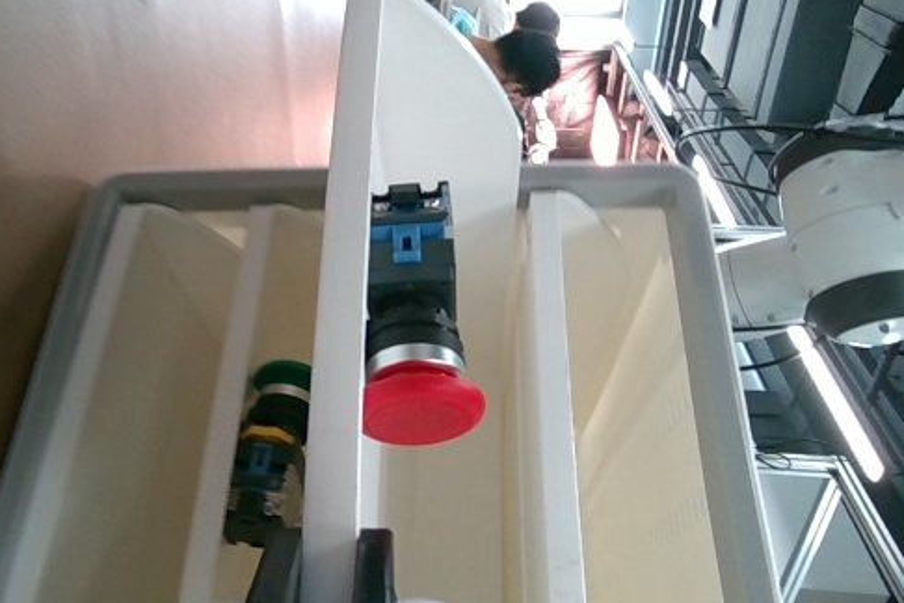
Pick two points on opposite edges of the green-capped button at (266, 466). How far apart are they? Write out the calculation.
Real size ≈ 8.1 cm
Endpoints: (258, 545), (279, 360)
Apparent size = √((279 − 258)² + (545 − 360)²) = 186 px
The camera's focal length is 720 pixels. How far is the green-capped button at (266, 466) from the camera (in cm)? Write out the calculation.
Depth = focal length × real size ÷ apparent size = 720 × 8.1 ÷ 186 = 31.4 cm
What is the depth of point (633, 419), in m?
0.333
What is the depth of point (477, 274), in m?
0.324
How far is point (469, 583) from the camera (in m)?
0.305
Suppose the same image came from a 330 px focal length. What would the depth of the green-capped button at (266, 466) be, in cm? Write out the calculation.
Depth = focal length × real size ÷ apparent size = 330 × 8.1 ÷ 186 = 14.4 cm
